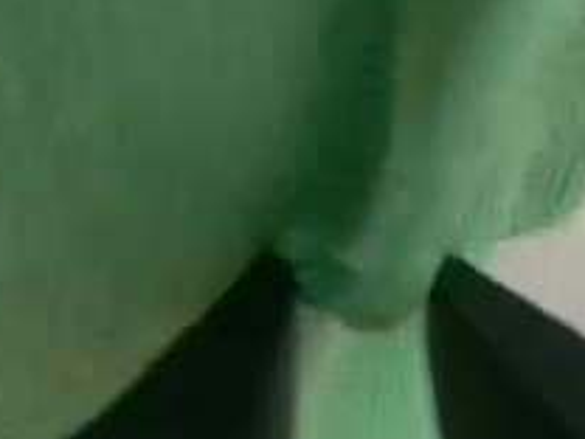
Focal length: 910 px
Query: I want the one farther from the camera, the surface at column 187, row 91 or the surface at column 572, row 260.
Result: surface at column 572, row 260
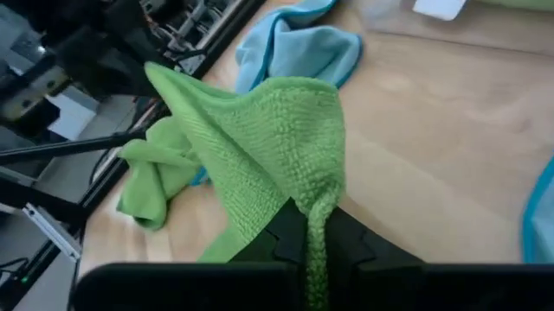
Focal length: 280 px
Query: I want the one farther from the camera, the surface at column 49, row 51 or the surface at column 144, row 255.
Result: surface at column 144, row 255
